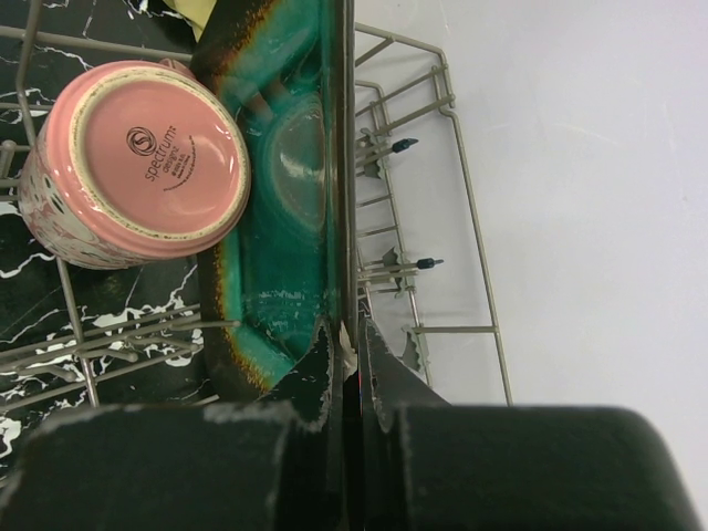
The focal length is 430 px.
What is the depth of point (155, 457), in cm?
3.1
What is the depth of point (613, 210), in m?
0.275
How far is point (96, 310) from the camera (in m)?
0.298
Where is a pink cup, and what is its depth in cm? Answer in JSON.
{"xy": [136, 177], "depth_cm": 17.7}
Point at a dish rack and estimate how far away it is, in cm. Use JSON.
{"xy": [387, 276], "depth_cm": 40.1}
